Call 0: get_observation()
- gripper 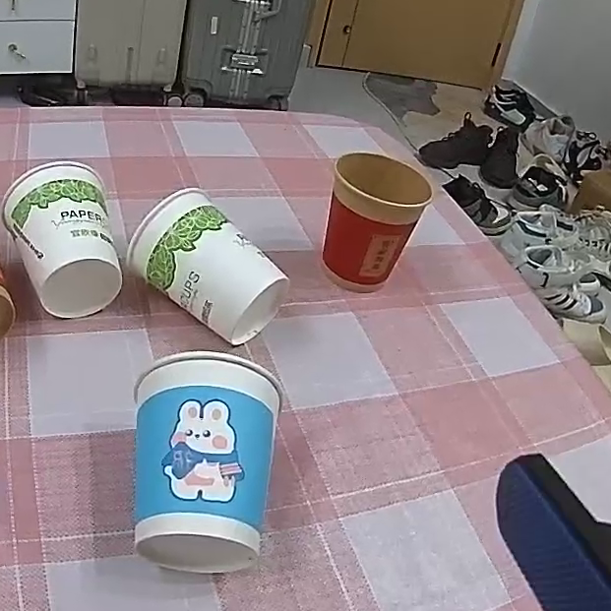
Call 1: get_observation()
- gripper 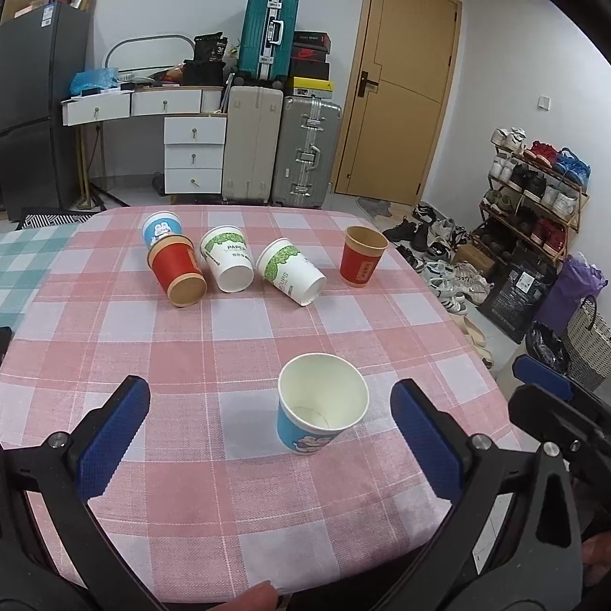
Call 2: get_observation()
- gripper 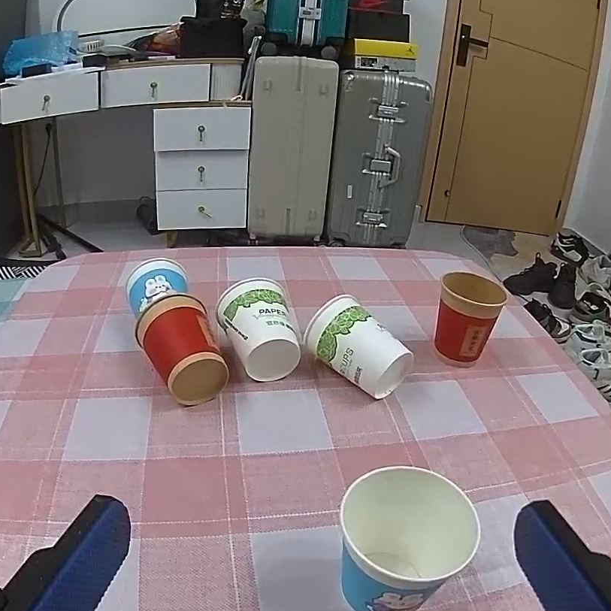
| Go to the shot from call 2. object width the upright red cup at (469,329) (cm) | 6.3 |
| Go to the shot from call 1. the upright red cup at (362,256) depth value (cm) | 42.8 |
